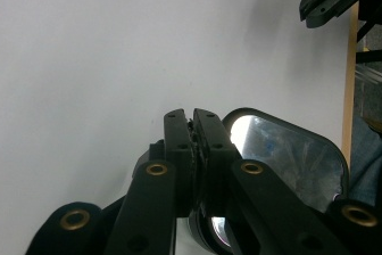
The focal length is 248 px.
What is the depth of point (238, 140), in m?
0.133
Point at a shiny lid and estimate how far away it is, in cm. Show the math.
Location: (283, 152)
Edge pixels: (234, 110), (346, 193)
Size in pixels = √((346 - 234)² + (193 - 110)²) = 139 px
Physical size ≈ 7.2 cm
Depth = focal length · physical size / size in pixels = 248 · 7.2 / 139 = 12.8 cm
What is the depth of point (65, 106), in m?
0.198
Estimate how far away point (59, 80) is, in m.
0.204
